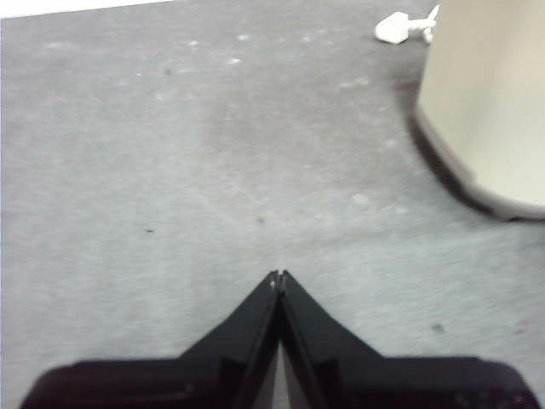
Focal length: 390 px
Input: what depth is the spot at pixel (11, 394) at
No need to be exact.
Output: 7 inches
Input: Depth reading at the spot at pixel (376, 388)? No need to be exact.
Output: 2 inches
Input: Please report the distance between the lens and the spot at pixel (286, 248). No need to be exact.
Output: 10 inches
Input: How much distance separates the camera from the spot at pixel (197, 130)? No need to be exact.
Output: 14 inches
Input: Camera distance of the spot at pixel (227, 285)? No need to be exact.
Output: 9 inches
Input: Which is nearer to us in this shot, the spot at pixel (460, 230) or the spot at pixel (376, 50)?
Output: the spot at pixel (460, 230)
